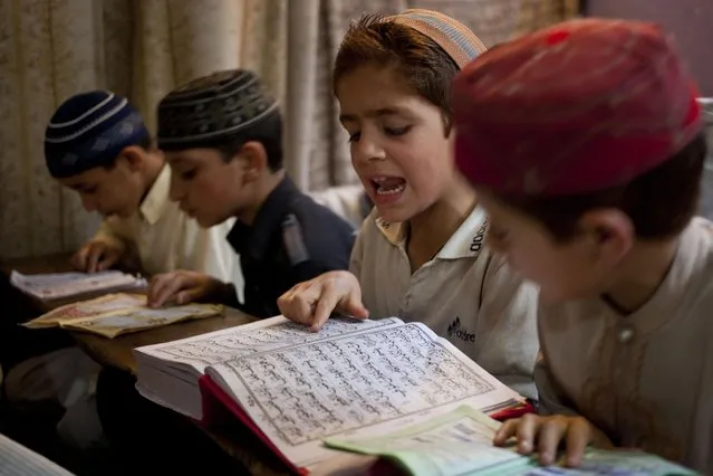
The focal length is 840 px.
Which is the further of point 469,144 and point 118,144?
point 118,144

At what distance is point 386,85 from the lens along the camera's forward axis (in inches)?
48.0

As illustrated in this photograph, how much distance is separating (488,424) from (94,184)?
55.9 inches

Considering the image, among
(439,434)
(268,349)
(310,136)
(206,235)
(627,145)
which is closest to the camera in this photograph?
(627,145)

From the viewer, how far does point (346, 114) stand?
4.13 ft

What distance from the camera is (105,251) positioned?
6.86ft

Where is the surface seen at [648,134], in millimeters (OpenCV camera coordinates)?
(243, -86, 698)

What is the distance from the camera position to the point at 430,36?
1238mm

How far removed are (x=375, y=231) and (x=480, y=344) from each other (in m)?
0.35

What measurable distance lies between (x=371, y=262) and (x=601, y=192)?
74 cm

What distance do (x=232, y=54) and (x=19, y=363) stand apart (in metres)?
0.98

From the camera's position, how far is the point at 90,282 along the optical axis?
191 cm

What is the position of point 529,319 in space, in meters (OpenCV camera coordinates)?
(0.24, 0.11, 1.14)

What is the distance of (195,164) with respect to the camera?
5.84 feet

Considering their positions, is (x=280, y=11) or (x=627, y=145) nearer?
(x=627, y=145)

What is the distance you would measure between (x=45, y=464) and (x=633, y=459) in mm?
667

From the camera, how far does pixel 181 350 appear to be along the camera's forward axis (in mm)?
1090

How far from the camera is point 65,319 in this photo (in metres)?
1.58

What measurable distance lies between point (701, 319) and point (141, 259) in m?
1.57

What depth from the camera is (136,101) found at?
2373mm

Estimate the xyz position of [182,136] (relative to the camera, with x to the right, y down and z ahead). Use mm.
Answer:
(-362, -210, 1744)

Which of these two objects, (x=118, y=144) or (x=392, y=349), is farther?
(x=118, y=144)

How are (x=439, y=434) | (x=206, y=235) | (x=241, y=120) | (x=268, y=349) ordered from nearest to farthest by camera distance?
(x=439, y=434)
(x=268, y=349)
(x=241, y=120)
(x=206, y=235)
